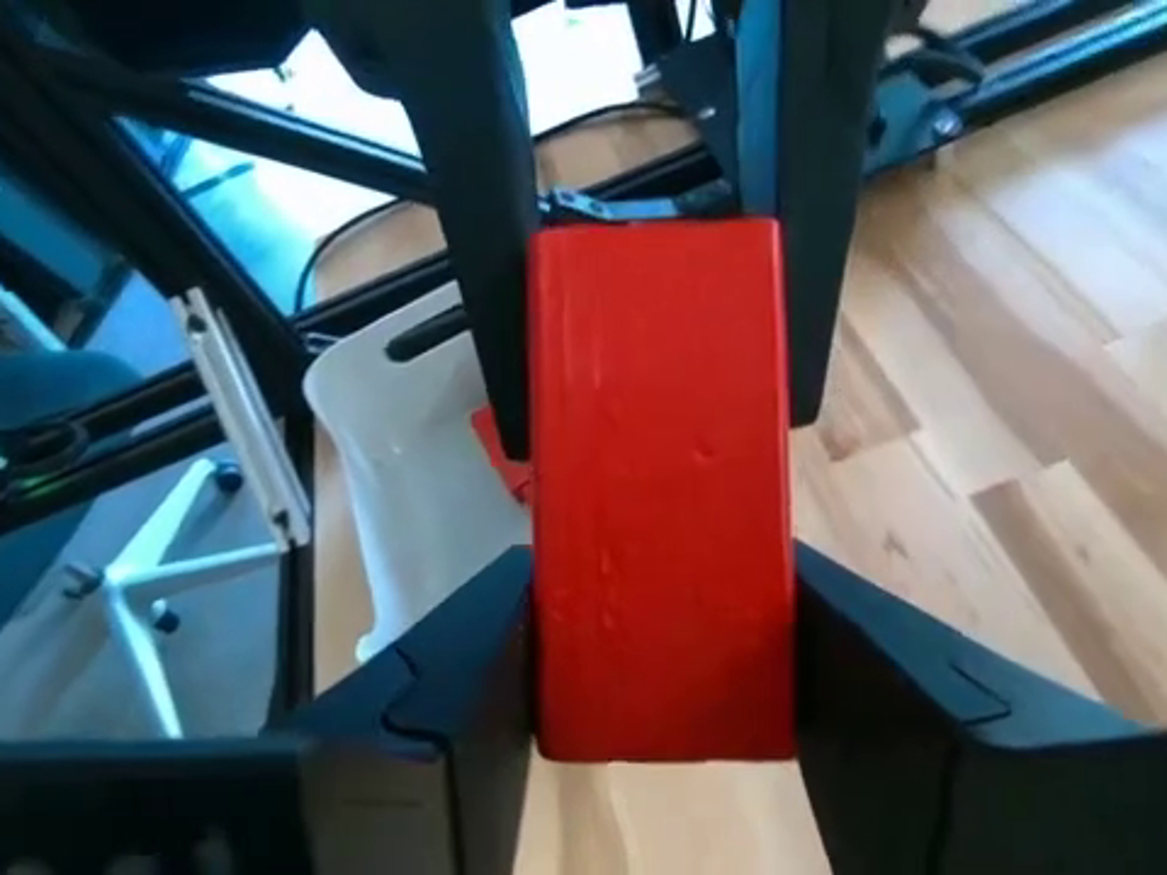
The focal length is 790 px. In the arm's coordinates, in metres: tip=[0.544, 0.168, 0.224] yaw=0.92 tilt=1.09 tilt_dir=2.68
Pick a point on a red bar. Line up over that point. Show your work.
Red bar: at (662, 591)
Where the gripper would land: (660, 573)
Offset right in the picture ≈ 0.003 m
Offset up in the picture ≈ -0.013 m
Picture right, in the arm's axes = (cos(yaw), sin(yaw)) = (cos(0.92), sin(0.92)) = (0.606, 0.796)
Picture up, in the arm's axes = (-sin(yaw), cos(yaw)) = (-0.796, 0.606)
Move = offset right * picture right + offset up * picture up = 0.003 * (0.606, 0.796) + (-0.013) * (-0.796, 0.606) = (0.012, -0.005) m
Target = tip + move = (0.544, 0.168) + (0.012, -0.005) = (0.556, 0.163) m
Distance to move = sqrt(0.012^2 + (-0.005)^2) = 0.013 m
Lined up before moving (within 0.02 m)? 0.013 < 0.02, so yes
